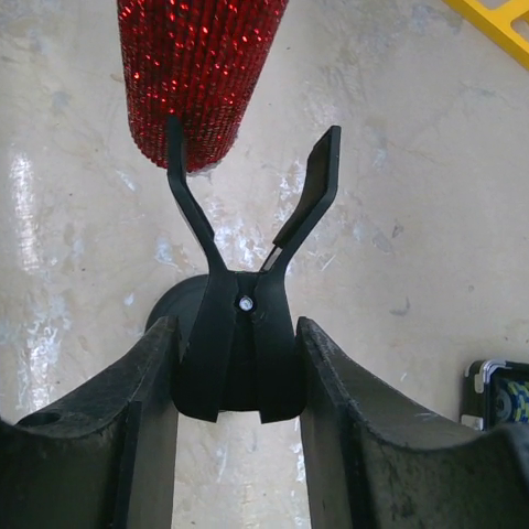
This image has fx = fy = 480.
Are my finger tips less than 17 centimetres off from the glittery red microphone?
Yep
